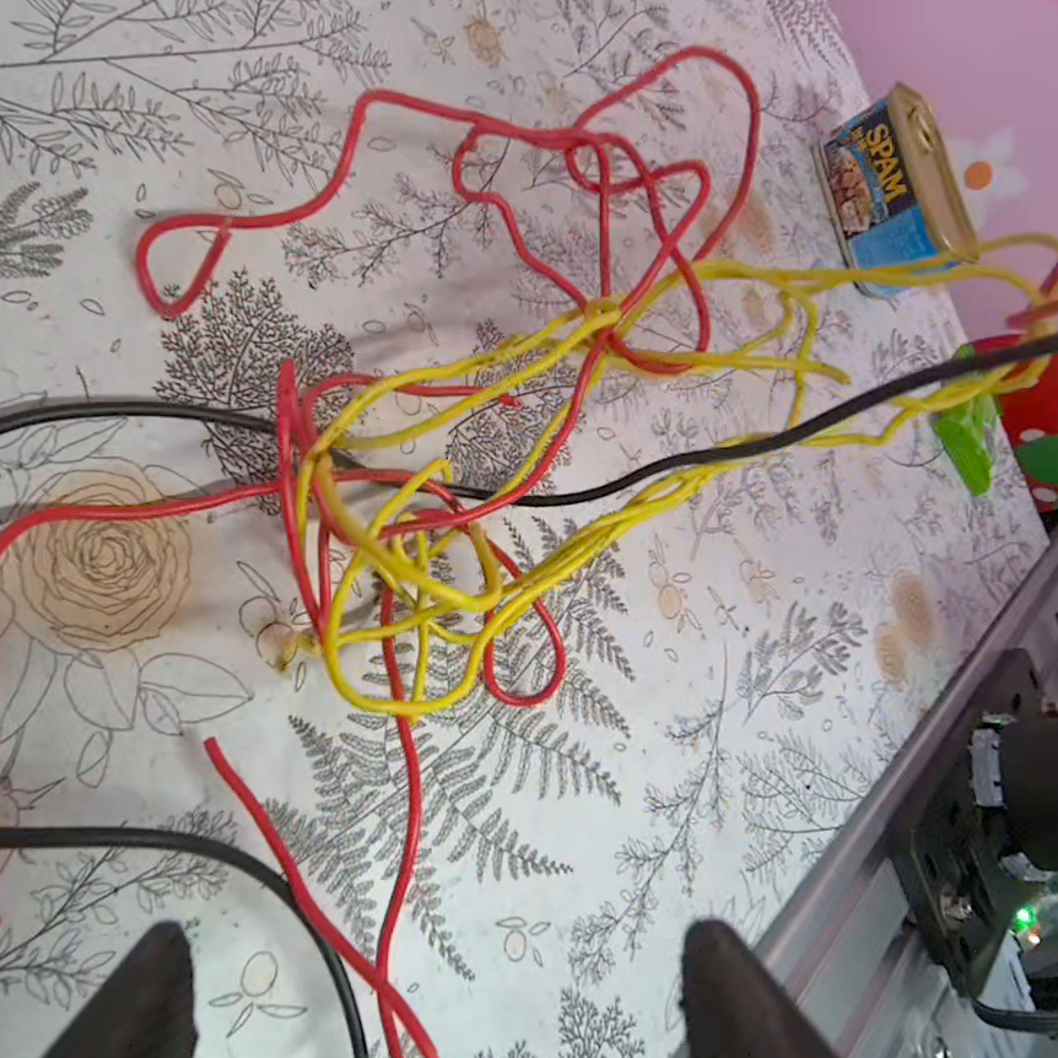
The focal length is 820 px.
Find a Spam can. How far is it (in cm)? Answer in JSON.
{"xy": [900, 214], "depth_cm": 45.2}
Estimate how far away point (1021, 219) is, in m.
0.589
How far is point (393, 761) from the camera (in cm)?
21.1
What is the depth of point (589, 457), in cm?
29.1
